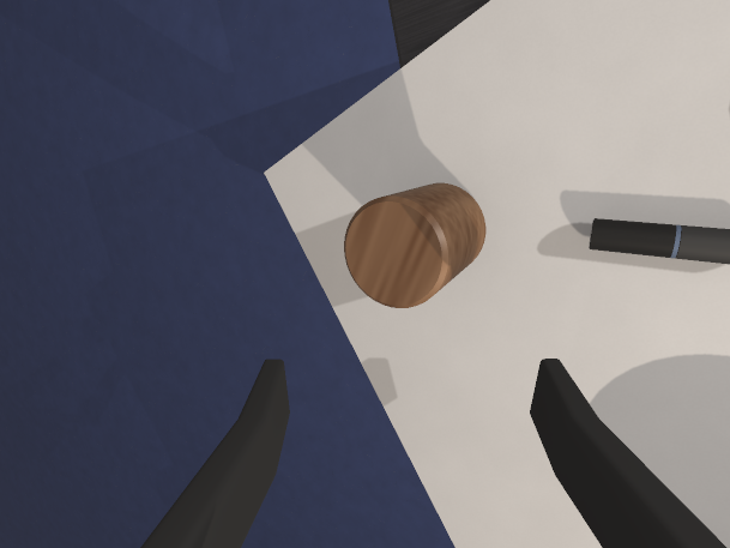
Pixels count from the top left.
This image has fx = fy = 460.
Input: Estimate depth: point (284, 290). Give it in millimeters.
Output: Somewhere near 1434 millimeters.
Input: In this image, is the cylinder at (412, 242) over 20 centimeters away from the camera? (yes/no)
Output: No.
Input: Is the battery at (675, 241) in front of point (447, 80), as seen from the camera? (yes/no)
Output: Yes.
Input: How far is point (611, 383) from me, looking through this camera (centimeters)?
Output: 16.9 centimeters.
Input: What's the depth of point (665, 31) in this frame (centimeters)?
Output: Approximately 13.5 centimeters.
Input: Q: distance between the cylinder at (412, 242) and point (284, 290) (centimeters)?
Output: Close to 132.3 centimeters.
